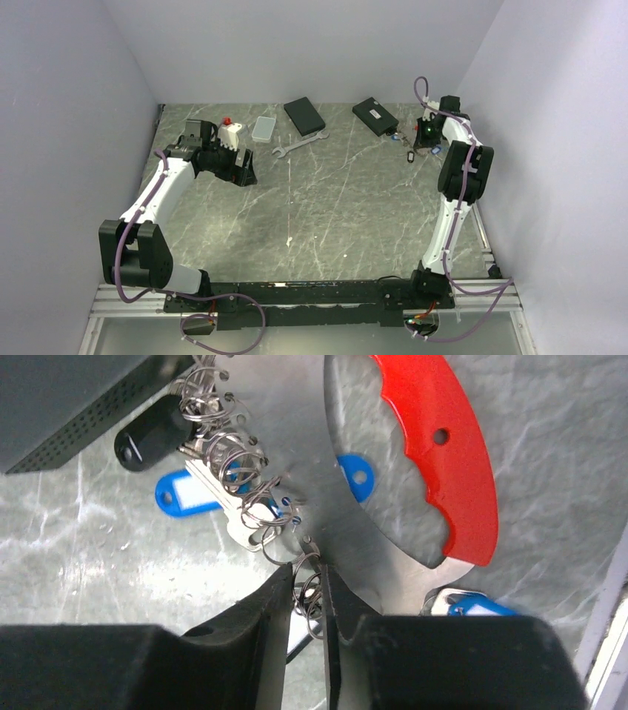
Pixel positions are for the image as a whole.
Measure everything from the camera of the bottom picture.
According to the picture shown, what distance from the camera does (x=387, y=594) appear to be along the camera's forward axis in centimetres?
15.3

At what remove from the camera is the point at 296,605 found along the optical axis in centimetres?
15.7

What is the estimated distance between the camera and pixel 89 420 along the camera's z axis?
13.6 centimetres

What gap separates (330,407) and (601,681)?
0.18 m

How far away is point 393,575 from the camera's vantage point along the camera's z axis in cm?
15.0

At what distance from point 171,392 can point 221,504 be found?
0.175ft

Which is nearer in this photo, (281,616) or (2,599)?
(281,616)

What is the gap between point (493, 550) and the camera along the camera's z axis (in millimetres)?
140

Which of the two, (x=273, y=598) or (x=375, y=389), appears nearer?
(x=273, y=598)

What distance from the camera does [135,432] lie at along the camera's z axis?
0.14 m

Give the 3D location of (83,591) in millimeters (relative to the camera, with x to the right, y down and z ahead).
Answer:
(-137, 35, 185)

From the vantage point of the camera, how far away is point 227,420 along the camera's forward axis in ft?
0.45

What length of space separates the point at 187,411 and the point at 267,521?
0.191ft

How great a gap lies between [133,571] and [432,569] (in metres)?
0.16

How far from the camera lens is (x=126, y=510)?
165 millimetres

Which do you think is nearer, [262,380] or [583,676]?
[262,380]

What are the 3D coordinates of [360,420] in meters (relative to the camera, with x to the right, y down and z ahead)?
(0.017, -0.046, 0.135)
